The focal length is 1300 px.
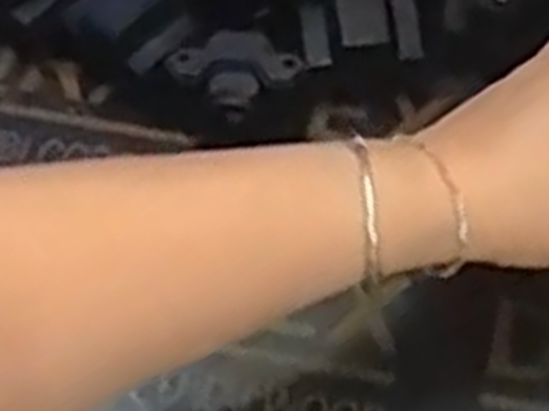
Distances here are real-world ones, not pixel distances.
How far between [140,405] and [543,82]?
7.58 inches

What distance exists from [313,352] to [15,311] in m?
0.165

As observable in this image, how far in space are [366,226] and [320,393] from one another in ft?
0.349

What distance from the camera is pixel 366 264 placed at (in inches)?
16.32

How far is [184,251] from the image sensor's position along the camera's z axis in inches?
15.33

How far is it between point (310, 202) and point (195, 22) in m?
0.189

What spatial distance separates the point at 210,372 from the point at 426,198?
12.7cm

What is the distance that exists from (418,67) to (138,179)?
21.1 cm

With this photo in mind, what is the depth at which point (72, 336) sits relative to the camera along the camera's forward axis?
37.7 centimetres

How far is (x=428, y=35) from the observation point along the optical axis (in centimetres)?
57.1

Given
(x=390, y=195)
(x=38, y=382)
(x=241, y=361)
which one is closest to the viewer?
(x=38, y=382)

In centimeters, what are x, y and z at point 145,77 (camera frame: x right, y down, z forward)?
(-5.6, -5.5, 56.5)

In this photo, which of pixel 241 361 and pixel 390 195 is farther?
pixel 241 361

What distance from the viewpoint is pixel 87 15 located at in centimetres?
57.9

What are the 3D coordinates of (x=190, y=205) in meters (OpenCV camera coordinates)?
(-0.025, 0.000, 0.392)

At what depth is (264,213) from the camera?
401 mm

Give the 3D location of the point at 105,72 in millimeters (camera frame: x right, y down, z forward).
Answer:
(-75, -59, 588)

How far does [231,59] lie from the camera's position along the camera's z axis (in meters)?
0.549

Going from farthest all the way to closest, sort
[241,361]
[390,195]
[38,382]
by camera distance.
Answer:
[241,361]
[390,195]
[38,382]

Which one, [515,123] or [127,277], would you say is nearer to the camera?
[127,277]

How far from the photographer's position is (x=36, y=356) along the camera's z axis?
37.1cm

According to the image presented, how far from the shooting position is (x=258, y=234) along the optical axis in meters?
0.399
